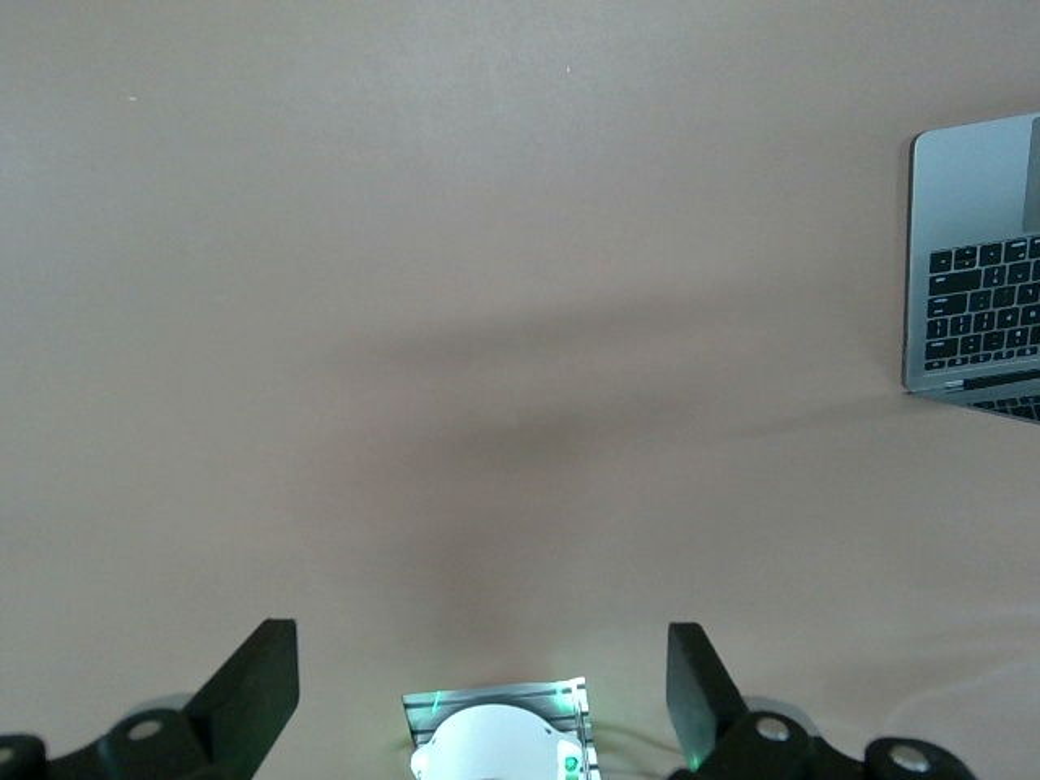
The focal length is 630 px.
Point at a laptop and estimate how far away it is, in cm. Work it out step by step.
Position in the image: (972, 242)
Edge pixels: (971, 124), (971, 407)
Size in the image = 407 − 124 = 283 px
Actual size ≈ 23.0 cm
Distance = focal length × actual size ÷ size in the image = 630 × 23.0 ÷ 283 = 51.2 cm
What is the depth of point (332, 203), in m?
0.494
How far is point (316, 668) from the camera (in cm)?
65.0
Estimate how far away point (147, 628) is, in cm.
63.6
